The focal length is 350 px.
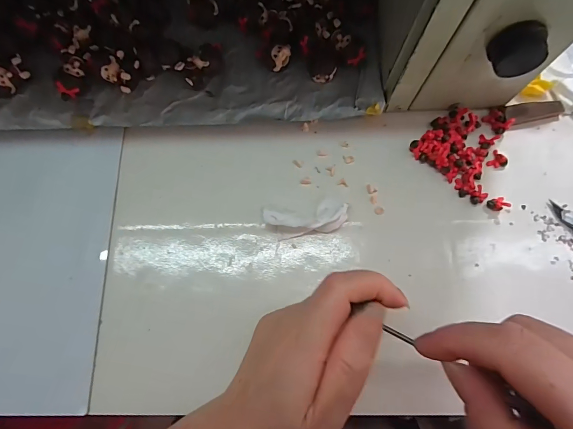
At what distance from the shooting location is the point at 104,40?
0.949 ft

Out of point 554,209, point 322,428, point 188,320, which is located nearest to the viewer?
point 322,428

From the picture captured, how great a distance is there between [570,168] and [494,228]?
0.278 ft

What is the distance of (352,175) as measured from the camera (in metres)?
0.29

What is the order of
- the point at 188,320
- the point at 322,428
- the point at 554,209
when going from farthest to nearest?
1. the point at 554,209
2. the point at 188,320
3. the point at 322,428

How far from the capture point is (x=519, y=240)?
0.914 feet

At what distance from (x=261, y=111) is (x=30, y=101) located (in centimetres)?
19.7

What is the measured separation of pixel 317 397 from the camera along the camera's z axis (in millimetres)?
176

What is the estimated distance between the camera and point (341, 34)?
0.964ft

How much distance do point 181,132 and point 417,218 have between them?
0.21 m

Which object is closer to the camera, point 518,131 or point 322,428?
point 322,428

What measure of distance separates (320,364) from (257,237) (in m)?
0.12

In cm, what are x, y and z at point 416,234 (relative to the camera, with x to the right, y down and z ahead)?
(10.1, 1.5, 27.9)

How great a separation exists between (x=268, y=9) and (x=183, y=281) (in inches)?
9.56

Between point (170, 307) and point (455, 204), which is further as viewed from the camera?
point (455, 204)

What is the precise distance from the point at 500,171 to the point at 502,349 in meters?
0.20

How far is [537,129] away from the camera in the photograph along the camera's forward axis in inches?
12.11

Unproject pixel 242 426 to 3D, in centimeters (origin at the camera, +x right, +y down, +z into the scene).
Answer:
(-2.4, 11.5, 18.8)

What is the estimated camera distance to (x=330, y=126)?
306mm

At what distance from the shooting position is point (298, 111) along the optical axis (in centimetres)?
29.5

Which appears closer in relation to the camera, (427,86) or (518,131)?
(427,86)

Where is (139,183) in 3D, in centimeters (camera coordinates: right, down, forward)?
(-12.3, -2.6, 28.3)

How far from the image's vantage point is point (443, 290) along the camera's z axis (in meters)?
0.27
